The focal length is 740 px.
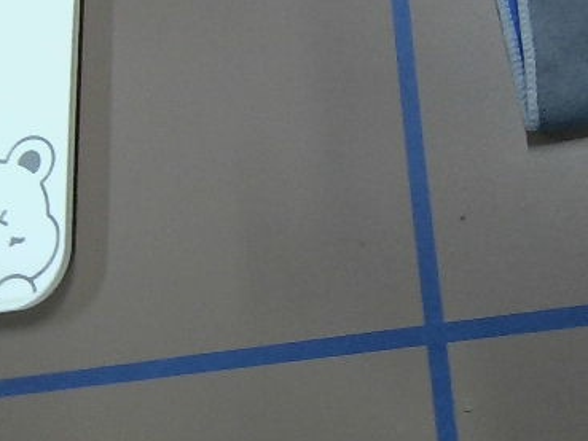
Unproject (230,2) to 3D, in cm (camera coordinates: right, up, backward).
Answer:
(-3.8, 13.3, -45.6)

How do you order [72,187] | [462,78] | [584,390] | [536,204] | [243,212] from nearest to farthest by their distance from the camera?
1. [584,390]
2. [536,204]
3. [462,78]
4. [243,212]
5. [72,187]

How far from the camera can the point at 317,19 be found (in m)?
0.430

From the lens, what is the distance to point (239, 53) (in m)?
0.443

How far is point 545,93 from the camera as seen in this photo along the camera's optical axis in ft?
1.163

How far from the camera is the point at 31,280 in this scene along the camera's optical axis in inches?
17.73

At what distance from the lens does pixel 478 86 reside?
0.384m

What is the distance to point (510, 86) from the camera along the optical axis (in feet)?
1.239

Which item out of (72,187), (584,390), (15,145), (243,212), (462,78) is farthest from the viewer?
(15,145)

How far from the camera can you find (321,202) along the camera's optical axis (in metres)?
0.400

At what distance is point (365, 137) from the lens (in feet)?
1.313

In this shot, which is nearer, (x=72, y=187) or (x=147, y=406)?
(x=147, y=406)

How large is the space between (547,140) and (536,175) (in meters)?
0.019

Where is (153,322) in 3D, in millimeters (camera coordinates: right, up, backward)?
(-77, -56, -418)

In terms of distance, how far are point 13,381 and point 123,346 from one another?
7.2 centimetres

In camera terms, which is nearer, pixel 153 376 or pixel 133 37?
pixel 153 376

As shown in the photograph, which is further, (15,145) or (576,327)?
(15,145)

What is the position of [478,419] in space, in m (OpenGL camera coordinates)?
(0.087, -0.095, -0.342)

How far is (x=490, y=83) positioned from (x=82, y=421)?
28.8 cm

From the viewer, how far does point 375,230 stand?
1.262 ft

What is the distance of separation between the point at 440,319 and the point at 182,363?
0.143 m

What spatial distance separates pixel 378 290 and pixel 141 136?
17.7cm

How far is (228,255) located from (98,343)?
3.55 inches
